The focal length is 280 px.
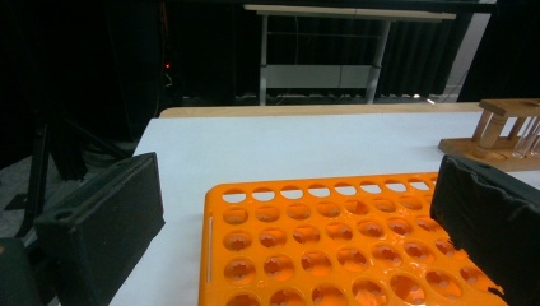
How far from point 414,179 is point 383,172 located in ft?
0.314

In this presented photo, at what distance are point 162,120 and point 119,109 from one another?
3.411ft

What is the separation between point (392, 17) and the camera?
1.279m

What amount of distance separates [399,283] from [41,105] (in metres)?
1.419

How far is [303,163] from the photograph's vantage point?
0.346 metres

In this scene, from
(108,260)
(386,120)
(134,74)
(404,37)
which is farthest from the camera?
(404,37)

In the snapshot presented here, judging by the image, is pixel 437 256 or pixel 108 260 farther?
pixel 437 256

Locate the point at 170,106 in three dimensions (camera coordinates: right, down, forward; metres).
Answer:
(-0.617, -0.291, 1.718)

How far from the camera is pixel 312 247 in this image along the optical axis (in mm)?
172

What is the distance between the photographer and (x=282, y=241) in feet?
0.589

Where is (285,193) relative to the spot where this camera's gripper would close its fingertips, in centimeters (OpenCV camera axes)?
(0.5, 3.0, 14.0)

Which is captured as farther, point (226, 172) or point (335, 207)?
point (226, 172)

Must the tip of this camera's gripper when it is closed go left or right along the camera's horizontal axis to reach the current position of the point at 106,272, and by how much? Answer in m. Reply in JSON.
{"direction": "left", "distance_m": 0.048}

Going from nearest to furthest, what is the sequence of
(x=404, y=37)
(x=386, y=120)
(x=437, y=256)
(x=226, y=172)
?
(x=437, y=256), (x=226, y=172), (x=386, y=120), (x=404, y=37)

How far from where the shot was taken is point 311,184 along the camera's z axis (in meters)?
0.228

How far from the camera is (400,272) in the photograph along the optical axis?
158mm

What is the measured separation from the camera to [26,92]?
108.9 cm

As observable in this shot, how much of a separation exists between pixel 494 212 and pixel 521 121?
42.9cm

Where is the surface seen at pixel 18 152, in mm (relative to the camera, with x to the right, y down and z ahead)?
(-1080, -3, 1180)

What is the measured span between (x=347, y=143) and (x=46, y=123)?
129.6 cm

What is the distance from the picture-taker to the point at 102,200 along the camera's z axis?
62mm

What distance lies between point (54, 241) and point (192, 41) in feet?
6.307

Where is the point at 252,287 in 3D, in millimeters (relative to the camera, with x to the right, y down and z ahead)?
(-9, 72, 147)

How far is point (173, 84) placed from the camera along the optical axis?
1.848m

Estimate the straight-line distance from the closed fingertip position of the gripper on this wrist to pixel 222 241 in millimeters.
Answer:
88

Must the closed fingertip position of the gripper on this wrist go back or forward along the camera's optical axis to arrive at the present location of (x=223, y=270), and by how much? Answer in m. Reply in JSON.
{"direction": "forward", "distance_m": 0.043}

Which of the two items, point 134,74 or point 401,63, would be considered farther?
point 401,63
